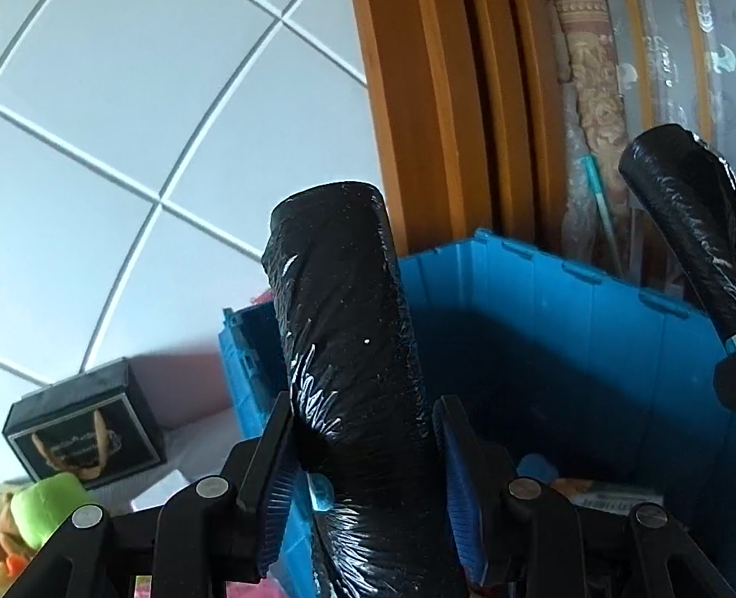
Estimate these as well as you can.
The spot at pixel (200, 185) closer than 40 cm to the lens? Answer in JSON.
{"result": false}
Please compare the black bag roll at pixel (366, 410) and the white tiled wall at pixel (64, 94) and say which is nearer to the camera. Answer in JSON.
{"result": "black bag roll"}
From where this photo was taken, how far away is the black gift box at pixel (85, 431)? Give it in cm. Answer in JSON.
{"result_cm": 60.9}
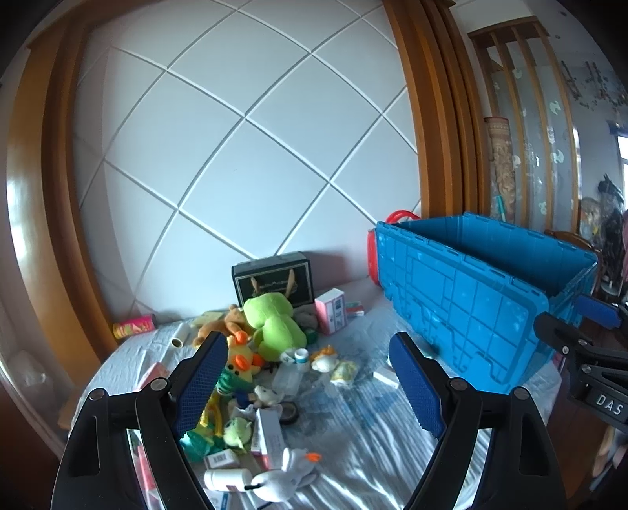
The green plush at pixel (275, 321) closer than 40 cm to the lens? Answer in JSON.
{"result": false}
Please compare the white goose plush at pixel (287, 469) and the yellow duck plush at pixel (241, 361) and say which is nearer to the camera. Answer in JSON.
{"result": "white goose plush"}
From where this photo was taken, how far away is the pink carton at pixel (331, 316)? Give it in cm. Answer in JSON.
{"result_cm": 71.0}
